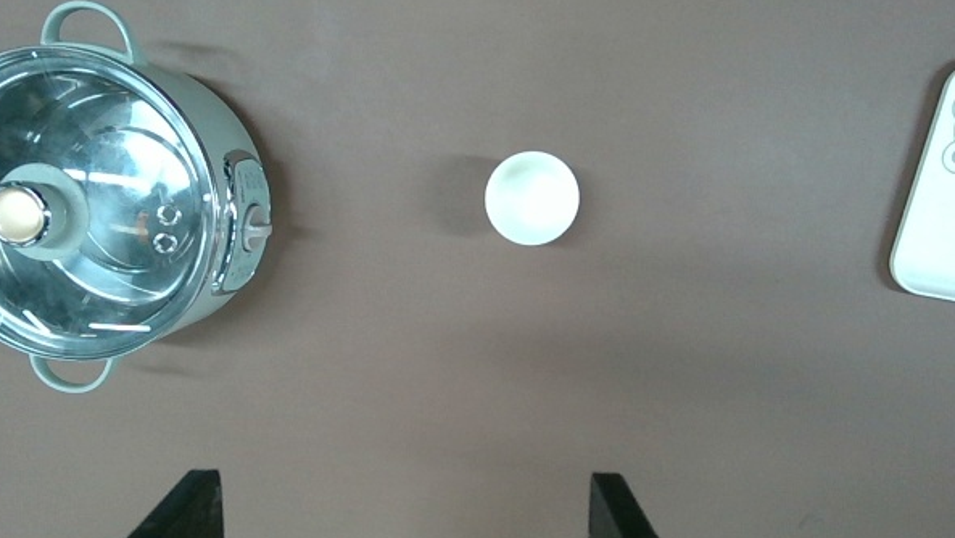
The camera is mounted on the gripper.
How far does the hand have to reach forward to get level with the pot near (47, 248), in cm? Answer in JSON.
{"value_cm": 28.0}
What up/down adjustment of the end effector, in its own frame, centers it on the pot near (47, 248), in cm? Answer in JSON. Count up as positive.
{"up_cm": 5.4}
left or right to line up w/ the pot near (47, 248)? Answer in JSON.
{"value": "left"}
